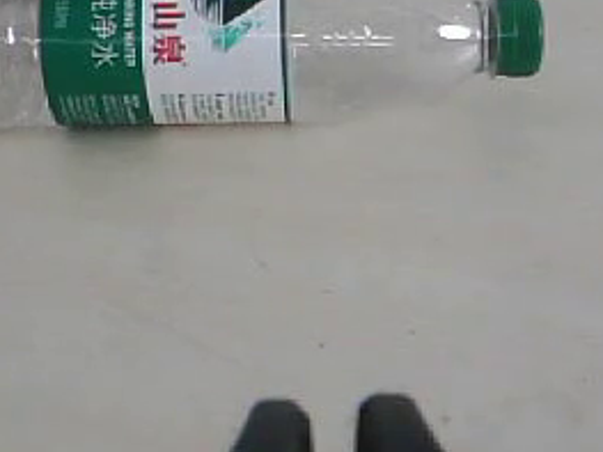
**How far back from the lens is the green-label bottle at (207, 47)? [millimeters]**
It's 418 mm away.

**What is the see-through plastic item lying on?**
The plastic bottle is lying on a plain, pale surface.

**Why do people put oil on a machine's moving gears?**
Oil reduces friction, so the gears turn smoothly and wear down more slowly.

**Camera-to-spot at (173, 226) range? [millimeters]**
Maybe 413 mm.

**In this image, is the spot at (310, 14) over 200 mm away from the camera?**
yes

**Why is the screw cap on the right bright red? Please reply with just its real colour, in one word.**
Green

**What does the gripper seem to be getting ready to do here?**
Probably picking up a bottle

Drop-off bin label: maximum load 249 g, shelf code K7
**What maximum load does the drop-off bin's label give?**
249 g

